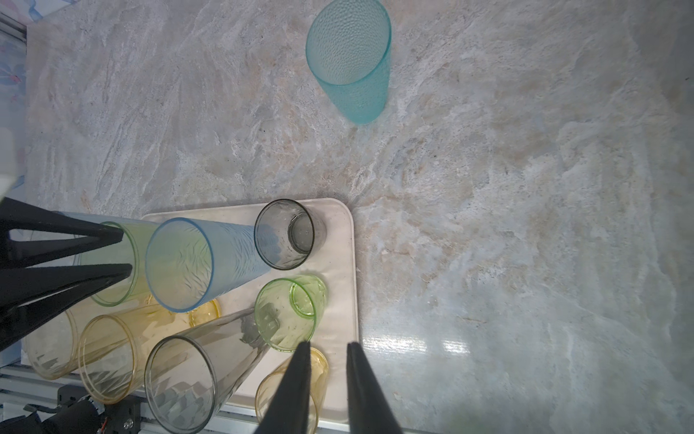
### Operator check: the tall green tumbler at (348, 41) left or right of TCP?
right

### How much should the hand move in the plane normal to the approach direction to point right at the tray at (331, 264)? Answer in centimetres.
left: 0.4 centimetres, down: 11.5 centimetres

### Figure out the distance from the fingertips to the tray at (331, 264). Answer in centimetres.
23.9 centimetres

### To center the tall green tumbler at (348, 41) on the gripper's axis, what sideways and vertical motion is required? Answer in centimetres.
right: 1.3 centimetres, up: 12.3 centimetres

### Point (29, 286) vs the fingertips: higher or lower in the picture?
higher

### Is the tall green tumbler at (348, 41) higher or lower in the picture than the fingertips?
higher

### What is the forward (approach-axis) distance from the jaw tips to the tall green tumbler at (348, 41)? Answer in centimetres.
20.5 centimetres

